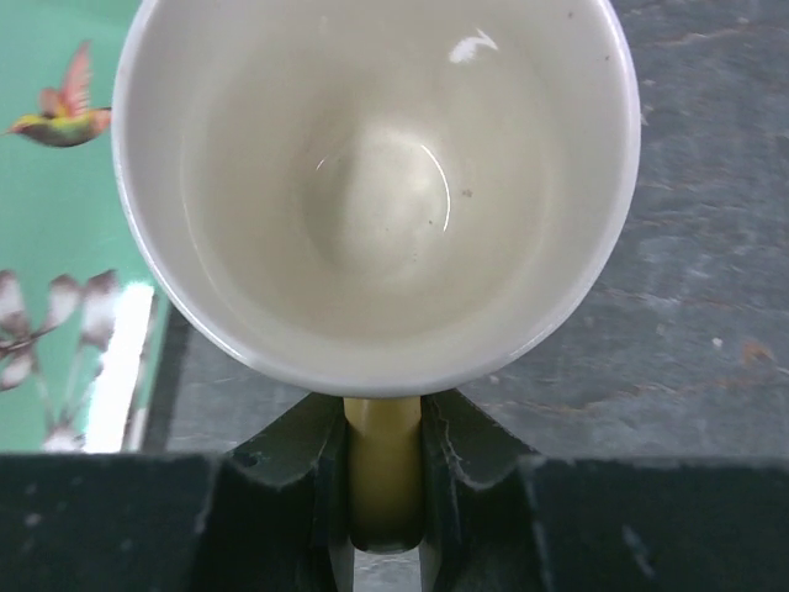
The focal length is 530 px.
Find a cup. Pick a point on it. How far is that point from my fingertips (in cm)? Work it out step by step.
Where the fingertips would meet: pixel (386, 357), depth ≈ 15.0 cm
Cup: pixel (377, 148), depth ≈ 12.8 cm
Ahead = object depth - fingertip depth = 12.8 - 15.0 = -2.2 cm
Right of the fingertips ≈ -0.2 cm
Down from the fingertips ≈ -5.3 cm
Total distance = √(ahead² + right² + down²) = √((-2.2)² + (-0.2)² + (-5.3)²) = 5.7 cm
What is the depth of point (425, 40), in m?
0.11
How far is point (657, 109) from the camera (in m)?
0.28
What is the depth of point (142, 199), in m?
0.08
